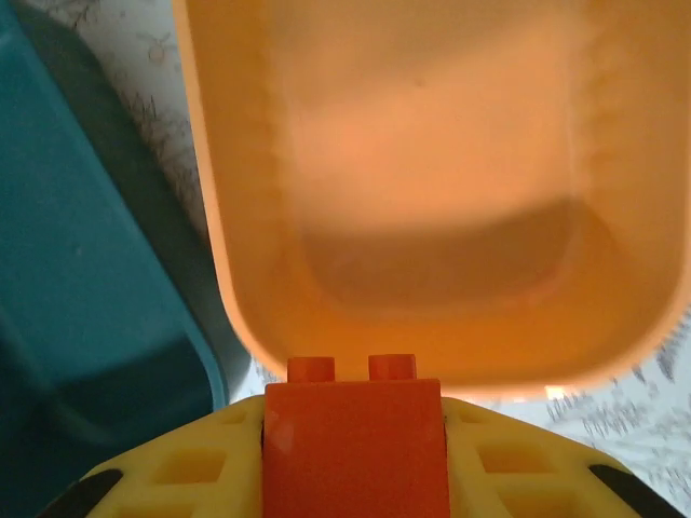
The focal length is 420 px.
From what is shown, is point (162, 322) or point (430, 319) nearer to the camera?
point (430, 319)

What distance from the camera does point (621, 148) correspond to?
0.16m

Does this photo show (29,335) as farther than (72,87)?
Yes

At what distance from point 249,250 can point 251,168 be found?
0.04m

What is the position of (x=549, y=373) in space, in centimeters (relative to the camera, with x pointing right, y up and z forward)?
(7.4, -4.2, 15.4)

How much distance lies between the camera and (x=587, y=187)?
0.19m

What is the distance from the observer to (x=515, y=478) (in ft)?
0.19

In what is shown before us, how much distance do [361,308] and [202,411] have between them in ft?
0.36

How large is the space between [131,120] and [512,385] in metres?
0.21

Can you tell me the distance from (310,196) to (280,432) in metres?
0.15

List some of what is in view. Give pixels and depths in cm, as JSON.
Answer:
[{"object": "orange container", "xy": [432, 162], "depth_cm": 19.9}, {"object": "orange lego", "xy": [353, 448], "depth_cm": 6.6}]

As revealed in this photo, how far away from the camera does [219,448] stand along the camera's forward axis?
6.8 centimetres

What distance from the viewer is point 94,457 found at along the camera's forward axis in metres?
0.24

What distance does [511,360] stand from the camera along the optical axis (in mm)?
169

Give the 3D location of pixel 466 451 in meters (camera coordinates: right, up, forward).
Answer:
(0.019, -0.031, 0.067)

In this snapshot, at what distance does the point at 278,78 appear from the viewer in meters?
0.20

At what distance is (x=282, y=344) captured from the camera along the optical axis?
171 millimetres

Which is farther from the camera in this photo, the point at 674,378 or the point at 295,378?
the point at 674,378
